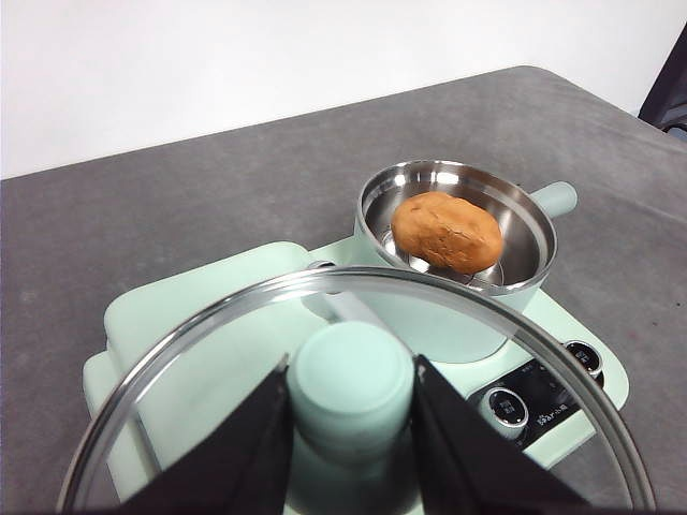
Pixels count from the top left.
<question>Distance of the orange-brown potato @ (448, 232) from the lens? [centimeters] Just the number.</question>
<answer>38.3</answer>
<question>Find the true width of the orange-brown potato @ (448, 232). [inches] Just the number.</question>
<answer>2.3</answer>
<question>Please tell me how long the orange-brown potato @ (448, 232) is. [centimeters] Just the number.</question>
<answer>9.2</answer>
